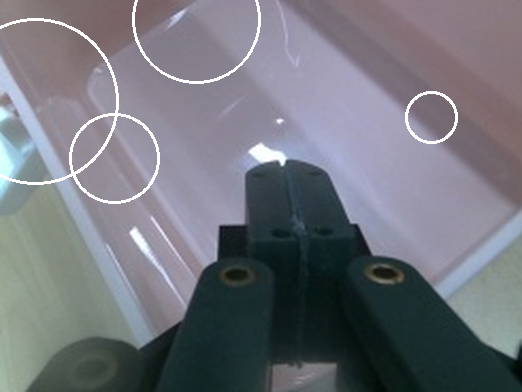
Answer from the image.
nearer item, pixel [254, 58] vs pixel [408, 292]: pixel [408, 292]
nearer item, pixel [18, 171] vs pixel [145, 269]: pixel [18, 171]
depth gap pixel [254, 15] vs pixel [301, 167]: 145 millimeters
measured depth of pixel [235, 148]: 234 millimeters
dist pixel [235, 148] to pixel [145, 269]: 74 millimeters
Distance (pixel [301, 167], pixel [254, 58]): 151 millimeters
